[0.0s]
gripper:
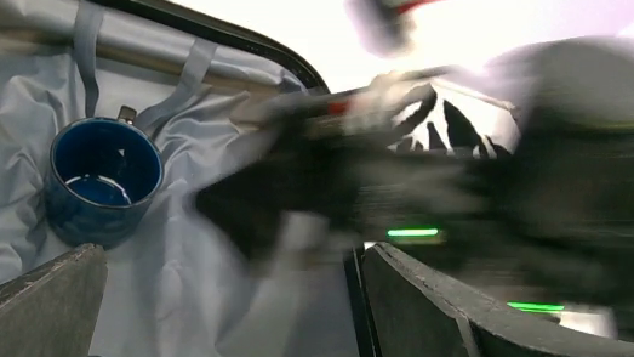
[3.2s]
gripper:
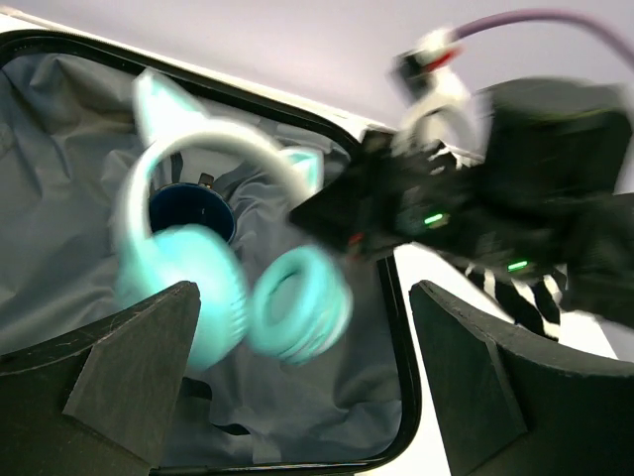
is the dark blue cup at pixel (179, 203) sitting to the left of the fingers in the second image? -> Yep.
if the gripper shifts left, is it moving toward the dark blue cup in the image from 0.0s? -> Yep.
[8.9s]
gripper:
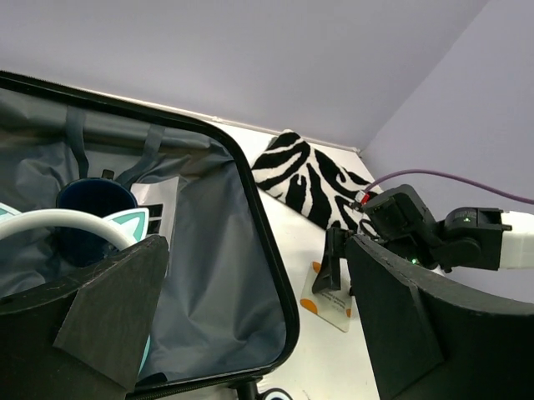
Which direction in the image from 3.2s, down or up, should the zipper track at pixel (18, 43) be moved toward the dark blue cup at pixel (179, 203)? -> down
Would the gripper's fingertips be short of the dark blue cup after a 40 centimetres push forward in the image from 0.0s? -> Nope.
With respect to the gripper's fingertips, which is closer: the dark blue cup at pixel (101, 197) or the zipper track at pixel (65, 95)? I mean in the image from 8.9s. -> dark blue cup
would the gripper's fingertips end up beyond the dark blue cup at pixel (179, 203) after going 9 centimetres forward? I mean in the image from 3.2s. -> Nope.
